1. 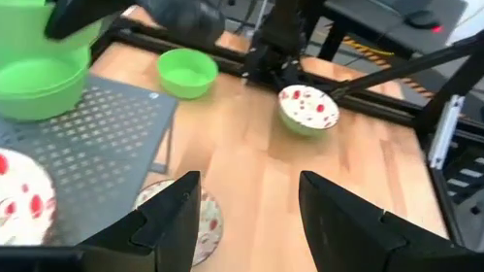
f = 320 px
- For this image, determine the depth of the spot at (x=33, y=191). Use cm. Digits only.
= 23
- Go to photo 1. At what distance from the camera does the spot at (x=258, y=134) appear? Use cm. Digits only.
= 61
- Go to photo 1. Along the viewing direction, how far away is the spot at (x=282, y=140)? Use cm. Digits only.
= 62
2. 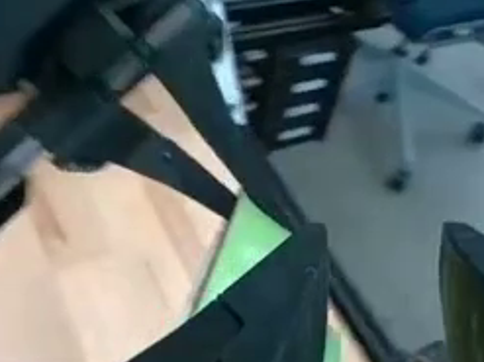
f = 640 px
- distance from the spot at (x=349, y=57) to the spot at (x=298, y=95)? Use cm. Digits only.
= 8
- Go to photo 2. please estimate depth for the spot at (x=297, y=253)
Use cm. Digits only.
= 9
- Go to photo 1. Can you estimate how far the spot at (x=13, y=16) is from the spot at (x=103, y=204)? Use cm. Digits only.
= 17
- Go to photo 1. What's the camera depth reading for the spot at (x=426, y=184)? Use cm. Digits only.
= 64
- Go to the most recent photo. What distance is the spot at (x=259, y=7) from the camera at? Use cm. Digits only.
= 78
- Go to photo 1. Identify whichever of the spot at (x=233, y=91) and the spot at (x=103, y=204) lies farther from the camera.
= spot at (x=233, y=91)
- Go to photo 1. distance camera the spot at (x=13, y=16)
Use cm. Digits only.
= 21
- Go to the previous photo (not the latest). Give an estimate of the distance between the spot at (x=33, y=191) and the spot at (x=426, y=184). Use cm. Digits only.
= 66
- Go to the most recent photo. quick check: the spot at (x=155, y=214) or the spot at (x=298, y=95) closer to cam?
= spot at (x=155, y=214)
